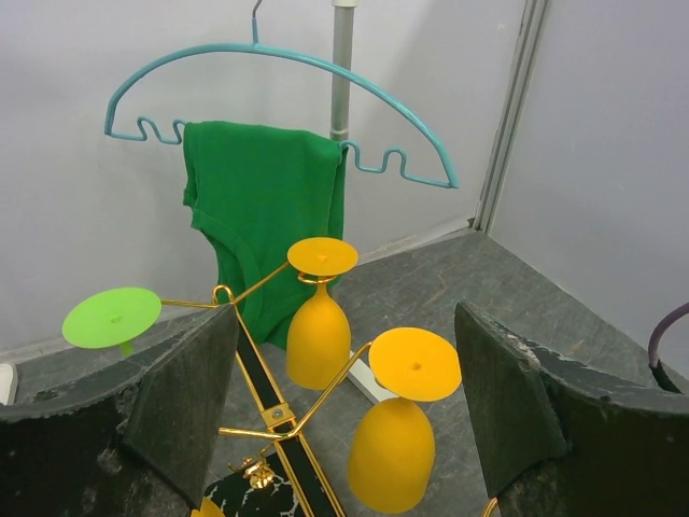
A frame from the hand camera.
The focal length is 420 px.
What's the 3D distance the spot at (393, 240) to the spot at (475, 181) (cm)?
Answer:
24.6 centimeters
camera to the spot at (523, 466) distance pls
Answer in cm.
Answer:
9.0 centimeters
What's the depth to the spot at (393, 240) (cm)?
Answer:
95.1 centimeters
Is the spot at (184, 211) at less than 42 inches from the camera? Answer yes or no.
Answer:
Yes
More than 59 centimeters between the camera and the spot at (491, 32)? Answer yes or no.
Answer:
Yes
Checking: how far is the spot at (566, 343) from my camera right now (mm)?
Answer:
738 millimeters
